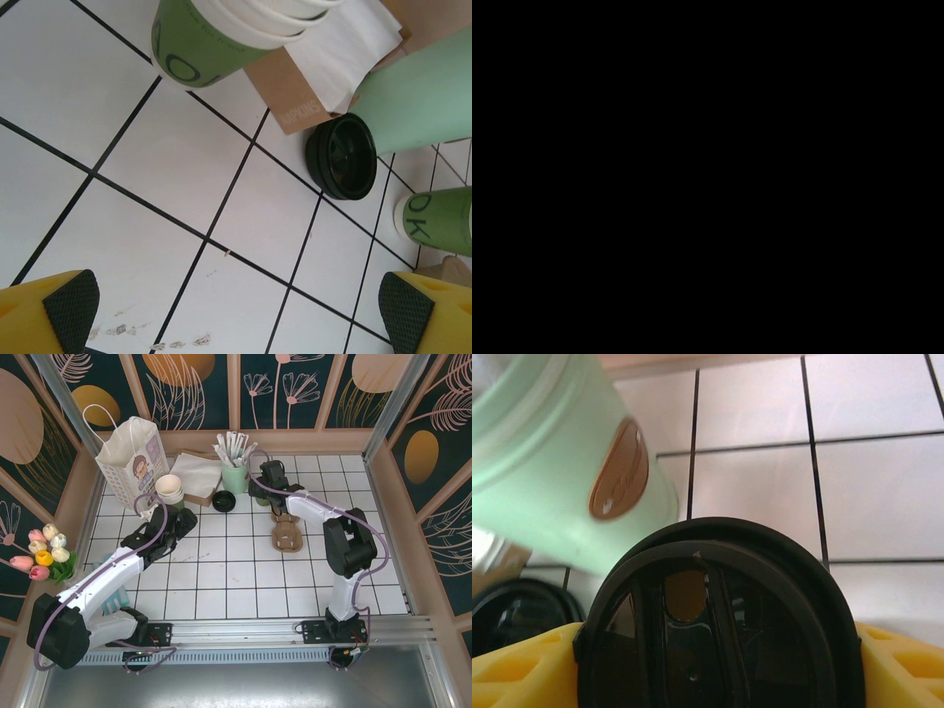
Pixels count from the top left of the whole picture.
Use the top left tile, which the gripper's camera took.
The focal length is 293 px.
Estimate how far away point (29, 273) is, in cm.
17.6
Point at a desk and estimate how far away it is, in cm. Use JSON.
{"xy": [88, 95], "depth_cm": 20.6}
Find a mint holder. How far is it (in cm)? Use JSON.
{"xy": [423, 95], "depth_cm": 28.2}
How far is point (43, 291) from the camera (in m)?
0.08
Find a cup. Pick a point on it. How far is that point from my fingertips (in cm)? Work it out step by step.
Where the fingertips would meet: at (238, 284), depth: about 9.4 cm
Cup: at (440, 222), depth: about 32.7 cm
Forward = object depth - fingertip depth = 32.7 - 9.4 = 23.3 cm
Right of the fingertips: about 23.2 cm
Down from the fingertips: about 1.6 cm
Straight-line distance = sqrt(forward^2 + right^2 + down^2) = sqrt(23.3^2 + 23.2^2 + 1.6^2) = 32.9 cm
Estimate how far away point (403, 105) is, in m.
0.30
